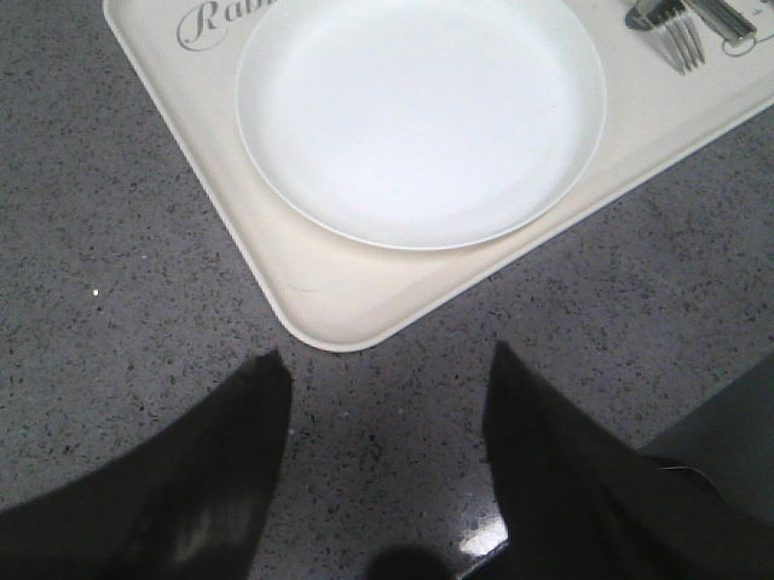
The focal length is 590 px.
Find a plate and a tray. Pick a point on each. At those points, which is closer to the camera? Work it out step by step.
Plate: pixel (415, 123), depth ≈ 31.2 cm
Tray: pixel (342, 293), depth ≈ 27.7 cm
Compare the depths: 27.7 < 31.2
Closer to the camera: tray
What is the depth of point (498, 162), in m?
0.302
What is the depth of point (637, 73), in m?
0.322
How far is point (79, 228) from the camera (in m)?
0.293
